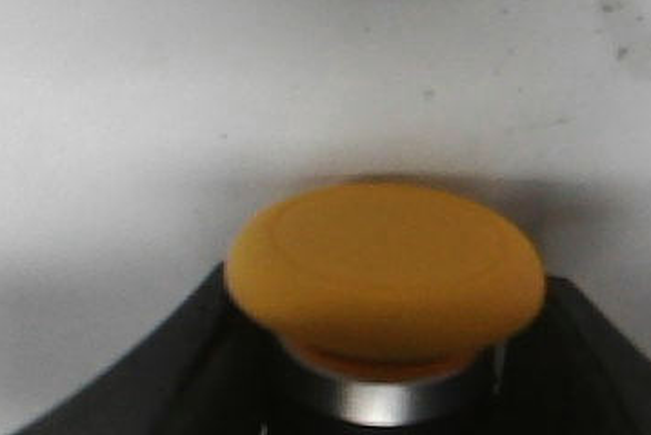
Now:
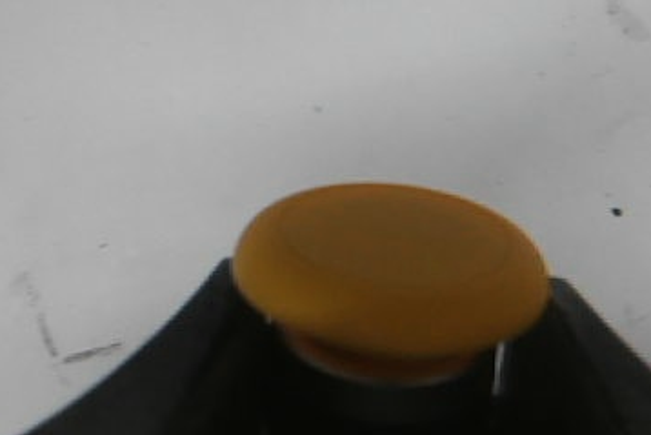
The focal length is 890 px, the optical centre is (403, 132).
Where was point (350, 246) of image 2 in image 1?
moved
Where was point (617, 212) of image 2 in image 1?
hidden
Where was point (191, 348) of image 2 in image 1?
on the gripper
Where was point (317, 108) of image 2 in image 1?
out of view
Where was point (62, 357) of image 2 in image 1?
out of view
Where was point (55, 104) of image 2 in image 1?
out of view
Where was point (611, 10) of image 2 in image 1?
out of view
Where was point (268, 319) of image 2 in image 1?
on the gripper
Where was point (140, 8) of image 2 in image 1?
out of view
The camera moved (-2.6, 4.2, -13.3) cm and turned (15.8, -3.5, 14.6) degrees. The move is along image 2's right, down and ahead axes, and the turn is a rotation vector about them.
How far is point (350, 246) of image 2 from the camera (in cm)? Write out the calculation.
Same point in image 1: it moved, so can't triangulate
Depth ≈ 10.9 cm
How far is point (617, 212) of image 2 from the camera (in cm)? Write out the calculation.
Same point in image 1: hidden, so can't triangulate
Depth ≈ 25.4 cm
